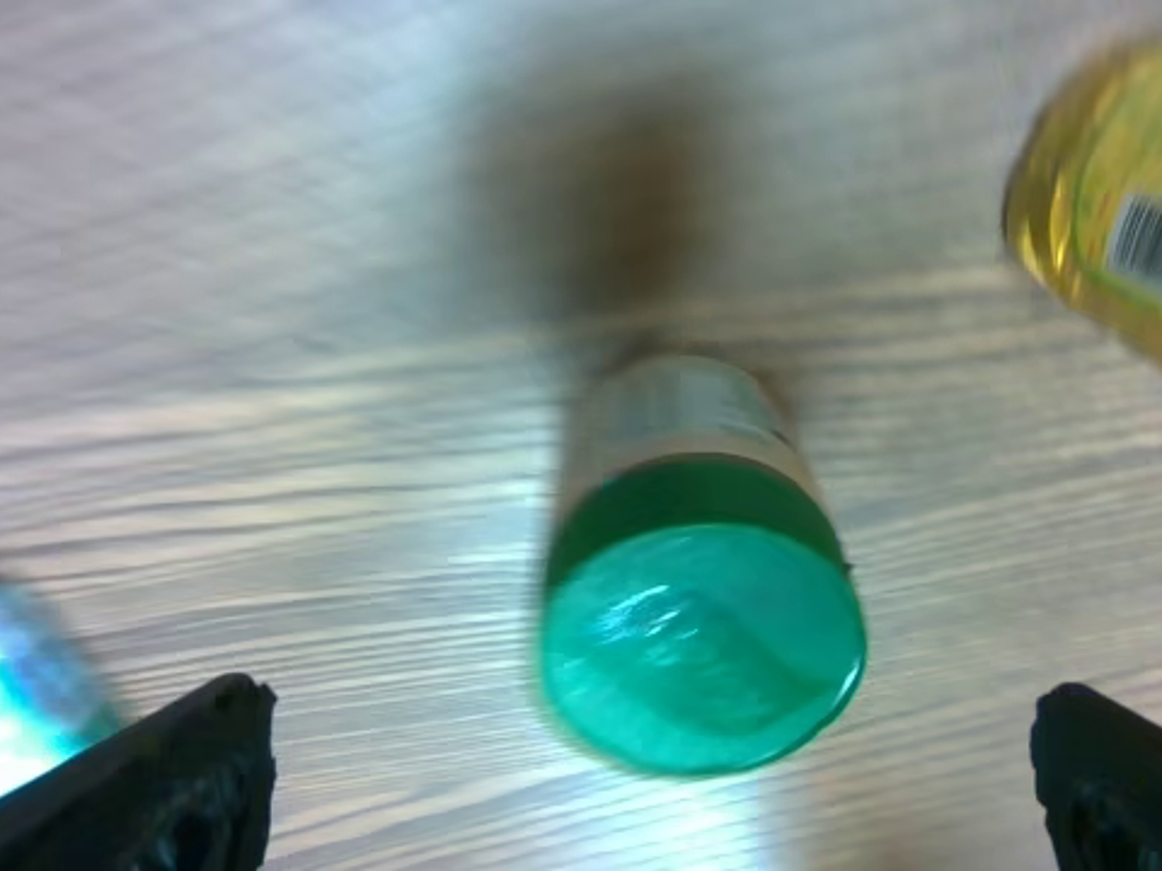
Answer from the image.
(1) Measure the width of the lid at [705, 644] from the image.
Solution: around 2.3 inches
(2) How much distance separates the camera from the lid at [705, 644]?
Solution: around 5.7 inches
